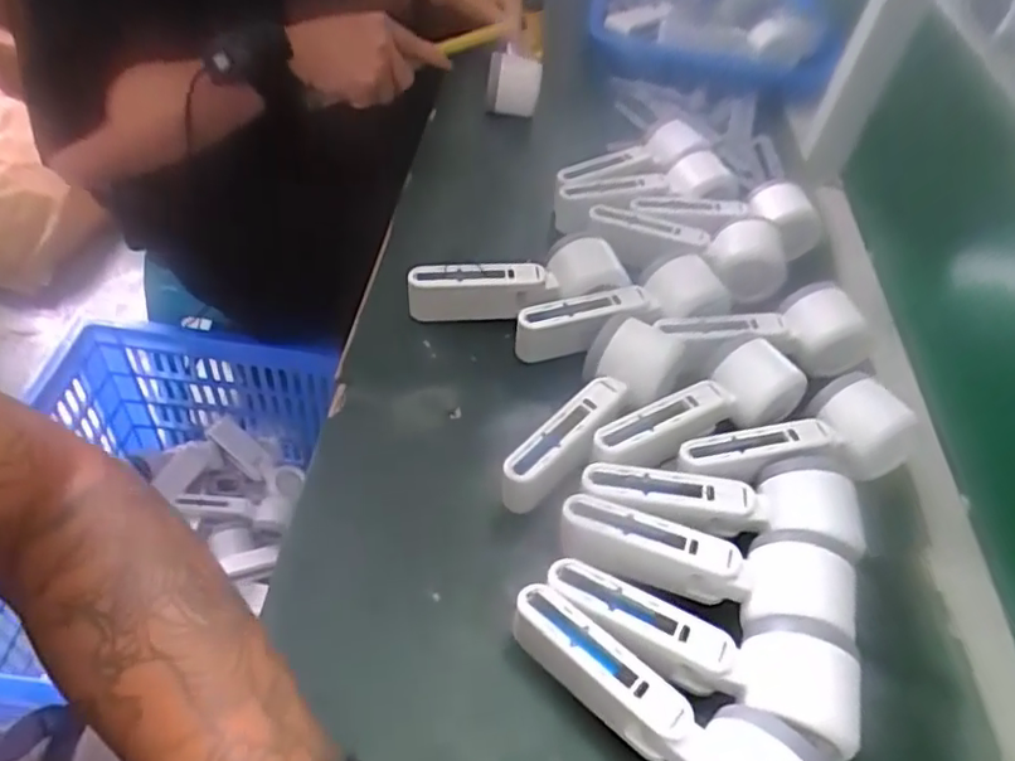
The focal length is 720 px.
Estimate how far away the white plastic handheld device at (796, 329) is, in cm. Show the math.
Edge pixels: (685, 362), (865, 320)
Real size ≈ 14.0 cm
Size in the image = sqrt((865 - 685)^2 + (362 - 320)^2) = 185 px
Distance from the camera = focal length * real size / size in the image = 720 * 14.0 / 185 = 54.5 cm
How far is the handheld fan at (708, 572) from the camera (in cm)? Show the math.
Edge pixels: (560, 541), (856, 605)
Real size ≈ 17.5 cm
Size in the image = sqrt((856 - 560)^2 + (605 - 541)^2) = 303 px
Distance from the camera = focal length * real size / size in the image = 720 * 17.5 / 303 = 41.6 cm
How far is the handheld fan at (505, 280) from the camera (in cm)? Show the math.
Edge pixels: (407, 306), (623, 266)
Real size ≈ 16.9 cm
Size in the image = sqrt((623 - 407)^2 + (306 - 266)^2) = 220 px
Distance from the camera = focal length * real size / size in the image = 720 * 16.9 / 220 = 55.3 cm
